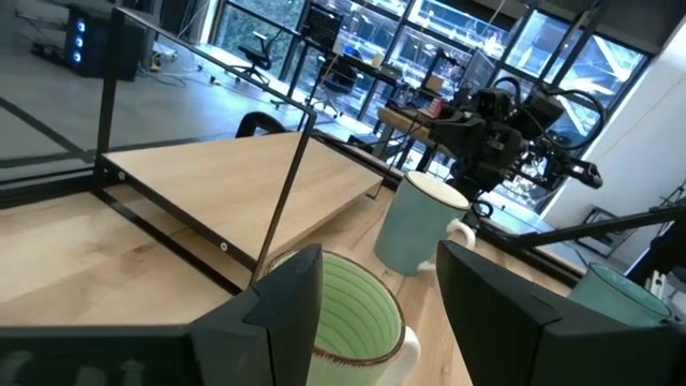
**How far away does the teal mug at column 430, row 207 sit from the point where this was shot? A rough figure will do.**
Approximately 427 mm

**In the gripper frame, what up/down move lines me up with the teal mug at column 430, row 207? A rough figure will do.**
Down: 103 mm

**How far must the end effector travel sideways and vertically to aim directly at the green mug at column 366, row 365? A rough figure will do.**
Left: 1 mm, then down: 81 mm

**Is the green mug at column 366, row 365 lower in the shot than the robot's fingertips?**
Yes

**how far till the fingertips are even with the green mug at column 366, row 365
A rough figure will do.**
Approximately 36 mm

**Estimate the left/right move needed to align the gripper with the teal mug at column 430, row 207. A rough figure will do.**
Right: 92 mm

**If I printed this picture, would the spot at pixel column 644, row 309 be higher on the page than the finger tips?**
No

